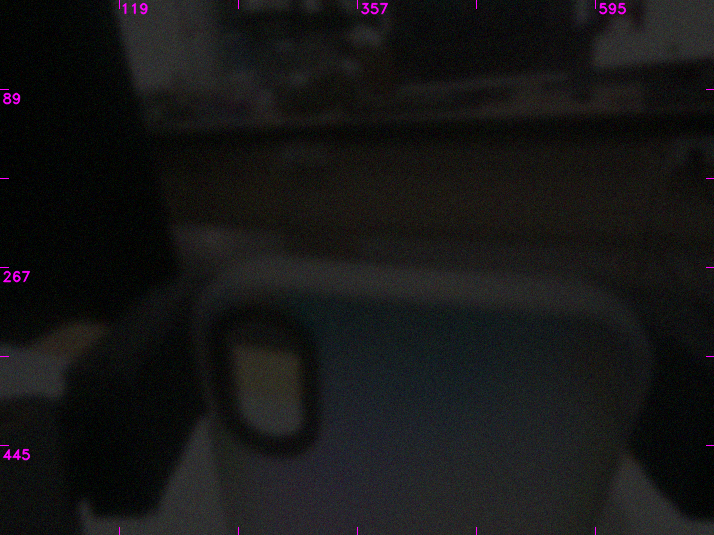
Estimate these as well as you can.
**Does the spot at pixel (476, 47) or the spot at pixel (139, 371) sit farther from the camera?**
the spot at pixel (476, 47)

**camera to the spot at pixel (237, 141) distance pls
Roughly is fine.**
5 feet

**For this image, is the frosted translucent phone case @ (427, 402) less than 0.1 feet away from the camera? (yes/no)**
no

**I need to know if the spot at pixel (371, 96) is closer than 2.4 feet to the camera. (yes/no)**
no

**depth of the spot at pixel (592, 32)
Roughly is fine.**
5 feet

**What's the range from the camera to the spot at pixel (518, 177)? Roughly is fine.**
5 feet

